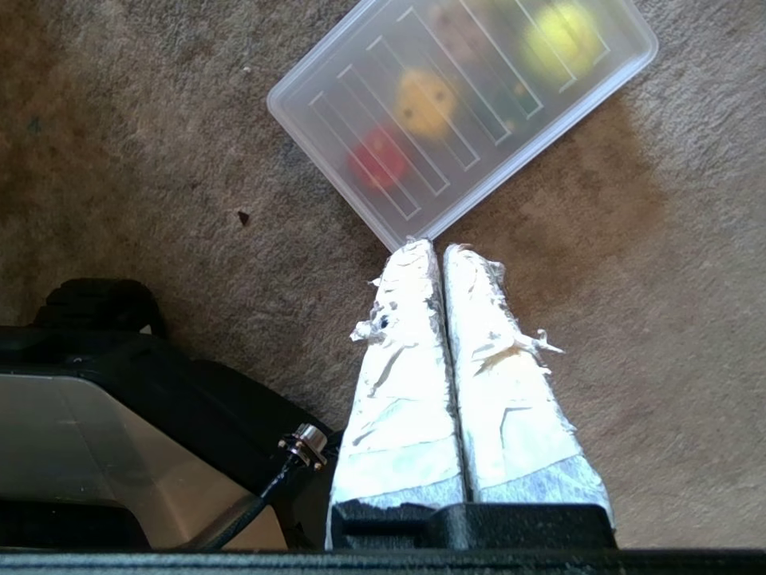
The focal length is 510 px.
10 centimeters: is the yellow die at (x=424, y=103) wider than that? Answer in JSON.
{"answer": false}
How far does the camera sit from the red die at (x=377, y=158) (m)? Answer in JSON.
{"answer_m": 0.456}
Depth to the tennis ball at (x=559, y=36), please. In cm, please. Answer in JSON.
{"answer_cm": 42.1}
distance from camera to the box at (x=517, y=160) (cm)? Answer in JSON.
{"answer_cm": 43.1}
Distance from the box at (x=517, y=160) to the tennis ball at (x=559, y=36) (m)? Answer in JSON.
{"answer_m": 0.106}
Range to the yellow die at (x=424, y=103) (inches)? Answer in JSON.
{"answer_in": 17.5}
